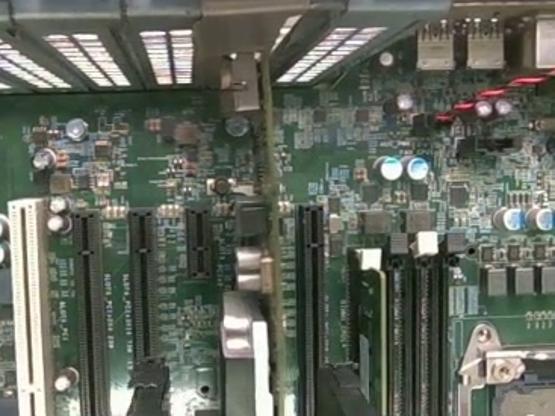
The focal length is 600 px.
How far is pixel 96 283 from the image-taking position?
210 mm

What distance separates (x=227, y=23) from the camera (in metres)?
0.116

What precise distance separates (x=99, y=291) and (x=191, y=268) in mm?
35

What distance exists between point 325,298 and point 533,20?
4.64 inches

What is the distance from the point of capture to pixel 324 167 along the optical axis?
22.4cm

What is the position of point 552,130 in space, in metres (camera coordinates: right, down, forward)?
(0.103, -0.029, 0.236)

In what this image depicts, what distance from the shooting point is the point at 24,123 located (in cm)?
20.7

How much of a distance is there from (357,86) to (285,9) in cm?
11.7

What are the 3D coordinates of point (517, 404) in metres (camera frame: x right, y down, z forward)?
(0.091, 0.075, 0.239)

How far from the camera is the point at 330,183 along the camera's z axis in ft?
0.736

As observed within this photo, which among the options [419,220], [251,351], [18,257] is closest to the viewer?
[251,351]

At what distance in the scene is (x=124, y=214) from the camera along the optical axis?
0.702 feet

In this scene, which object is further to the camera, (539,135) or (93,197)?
(539,135)

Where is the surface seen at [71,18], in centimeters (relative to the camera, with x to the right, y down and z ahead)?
(-3.8, -3.5, 10.6)

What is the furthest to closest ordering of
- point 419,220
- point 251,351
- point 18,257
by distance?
1. point 419,220
2. point 18,257
3. point 251,351

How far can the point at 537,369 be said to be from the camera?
24.0 cm

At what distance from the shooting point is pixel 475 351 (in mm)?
237

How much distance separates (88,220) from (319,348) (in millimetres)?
97

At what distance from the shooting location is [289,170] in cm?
22.2

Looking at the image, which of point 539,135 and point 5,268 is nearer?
point 5,268

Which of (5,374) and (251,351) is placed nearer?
(251,351)

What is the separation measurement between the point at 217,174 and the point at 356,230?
56 mm

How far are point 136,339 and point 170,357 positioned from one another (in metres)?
0.014
